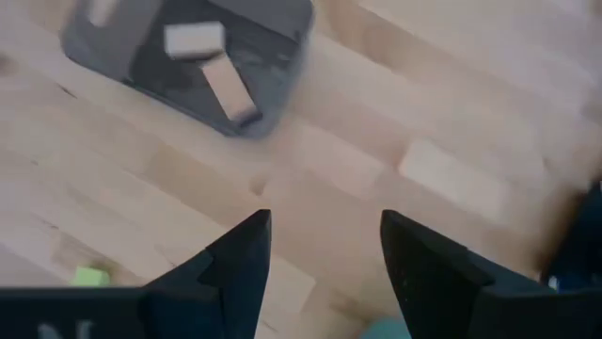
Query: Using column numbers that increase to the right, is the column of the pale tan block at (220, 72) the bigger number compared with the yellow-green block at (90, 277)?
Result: Yes.
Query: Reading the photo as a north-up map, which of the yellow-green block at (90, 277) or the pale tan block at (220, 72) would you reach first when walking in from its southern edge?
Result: The yellow-green block.
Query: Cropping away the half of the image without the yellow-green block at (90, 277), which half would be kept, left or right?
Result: Left.
